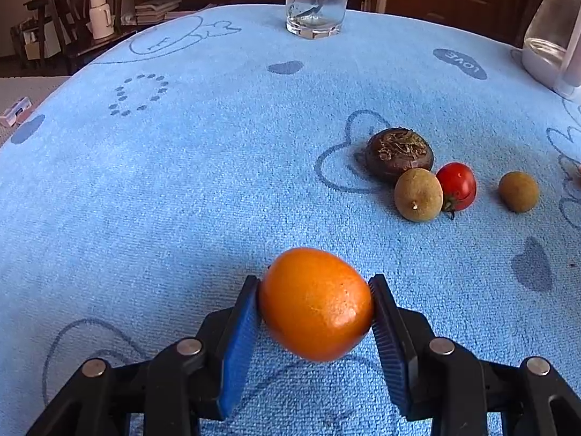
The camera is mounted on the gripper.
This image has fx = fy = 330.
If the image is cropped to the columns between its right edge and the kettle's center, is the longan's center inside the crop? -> no
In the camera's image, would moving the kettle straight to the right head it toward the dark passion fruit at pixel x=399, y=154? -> no
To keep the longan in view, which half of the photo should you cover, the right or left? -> left
